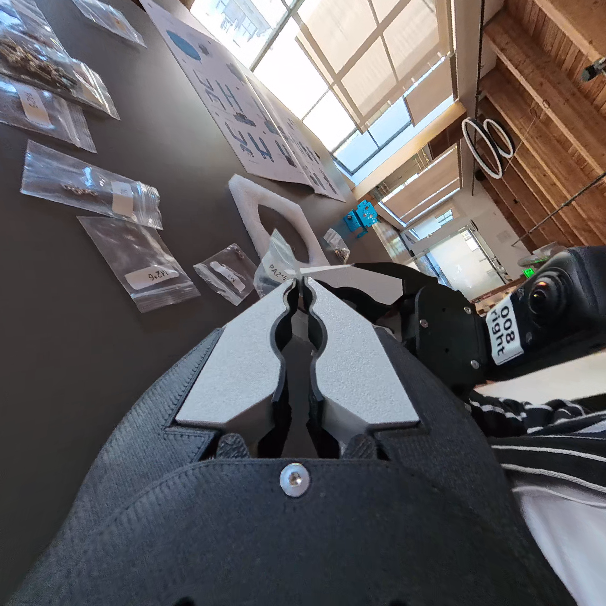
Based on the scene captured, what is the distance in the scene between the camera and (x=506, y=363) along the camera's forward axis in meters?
0.16

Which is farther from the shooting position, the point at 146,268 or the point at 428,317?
the point at 428,317

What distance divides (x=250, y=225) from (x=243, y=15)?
4.11m

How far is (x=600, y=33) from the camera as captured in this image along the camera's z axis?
96.20 inches

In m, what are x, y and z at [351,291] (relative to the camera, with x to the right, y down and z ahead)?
(0.034, -0.008, 0.175)

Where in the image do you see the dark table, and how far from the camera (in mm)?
[164,137], 222 mm

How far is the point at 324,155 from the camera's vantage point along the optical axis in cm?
76.9

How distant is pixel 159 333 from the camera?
0.14 metres

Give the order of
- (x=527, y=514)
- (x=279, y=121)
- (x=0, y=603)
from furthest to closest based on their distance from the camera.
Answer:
(x=279, y=121)
(x=527, y=514)
(x=0, y=603)

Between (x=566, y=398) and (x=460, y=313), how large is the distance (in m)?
5.34

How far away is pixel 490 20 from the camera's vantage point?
148.58 inches

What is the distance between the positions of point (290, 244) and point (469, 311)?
19.8 cm

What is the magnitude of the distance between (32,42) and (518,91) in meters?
6.71

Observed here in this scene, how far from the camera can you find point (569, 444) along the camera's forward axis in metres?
0.19

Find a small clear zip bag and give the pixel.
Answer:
[277, 262]

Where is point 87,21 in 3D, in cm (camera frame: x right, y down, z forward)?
(-18.8, -24.6, 22.2)

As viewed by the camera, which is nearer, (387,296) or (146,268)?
(146,268)

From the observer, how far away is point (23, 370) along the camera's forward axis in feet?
0.30

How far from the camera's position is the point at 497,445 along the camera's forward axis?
21.0cm
